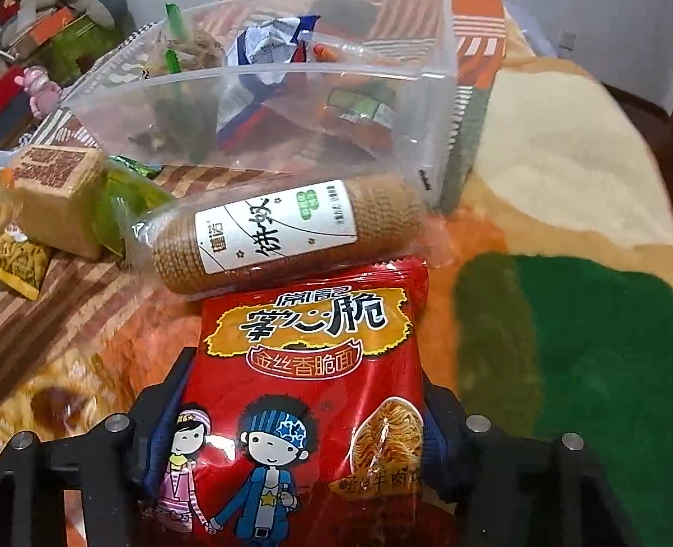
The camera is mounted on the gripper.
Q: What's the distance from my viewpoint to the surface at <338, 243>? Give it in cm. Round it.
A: 13 centimeters
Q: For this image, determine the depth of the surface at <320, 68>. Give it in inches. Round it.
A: 5 inches
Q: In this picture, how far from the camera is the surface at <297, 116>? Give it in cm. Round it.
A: 15 centimeters
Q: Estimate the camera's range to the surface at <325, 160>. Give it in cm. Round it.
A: 18 centimeters
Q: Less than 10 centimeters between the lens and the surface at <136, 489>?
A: yep
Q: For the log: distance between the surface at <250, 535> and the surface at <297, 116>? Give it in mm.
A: 163 millimeters
